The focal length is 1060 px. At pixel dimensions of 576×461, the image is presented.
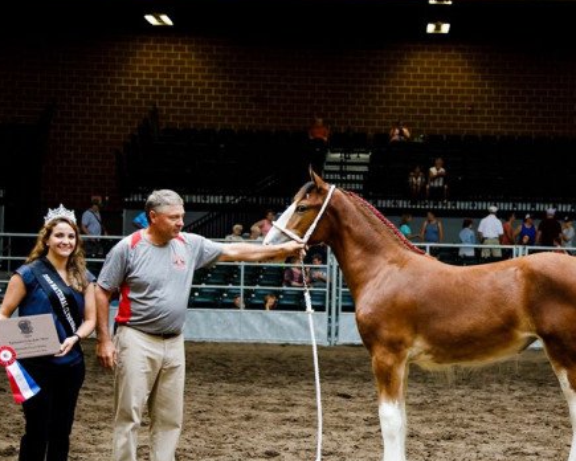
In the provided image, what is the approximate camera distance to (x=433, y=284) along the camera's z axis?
6.53 m

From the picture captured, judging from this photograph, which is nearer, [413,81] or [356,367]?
[356,367]

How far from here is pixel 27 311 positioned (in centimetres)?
601

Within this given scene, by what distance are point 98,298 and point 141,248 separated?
0.39m

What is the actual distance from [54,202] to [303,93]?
7004 mm

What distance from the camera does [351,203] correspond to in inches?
271

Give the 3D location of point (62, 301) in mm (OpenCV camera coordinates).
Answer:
(-1279, 403, 6051)

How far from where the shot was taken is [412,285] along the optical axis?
6529mm

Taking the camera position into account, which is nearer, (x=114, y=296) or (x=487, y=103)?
(x=114, y=296)

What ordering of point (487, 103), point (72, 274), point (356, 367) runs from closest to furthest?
point (72, 274) < point (356, 367) < point (487, 103)

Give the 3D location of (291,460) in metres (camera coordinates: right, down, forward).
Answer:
(0.03, 1.70, 7.81)

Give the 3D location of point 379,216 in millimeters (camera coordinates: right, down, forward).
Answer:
(595, -91, 6882)

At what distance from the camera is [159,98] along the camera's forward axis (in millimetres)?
27714

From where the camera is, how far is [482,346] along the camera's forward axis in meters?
6.43

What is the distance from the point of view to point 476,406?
34.6 feet

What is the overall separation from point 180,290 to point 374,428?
11.3 ft

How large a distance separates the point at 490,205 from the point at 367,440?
44.4 feet

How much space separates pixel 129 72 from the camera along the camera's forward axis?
2773cm

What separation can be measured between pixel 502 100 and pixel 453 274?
21.5 meters

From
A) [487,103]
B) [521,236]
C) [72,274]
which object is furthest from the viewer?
[487,103]

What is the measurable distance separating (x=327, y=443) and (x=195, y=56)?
2038cm

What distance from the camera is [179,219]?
250 inches

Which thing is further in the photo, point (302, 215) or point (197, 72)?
point (197, 72)
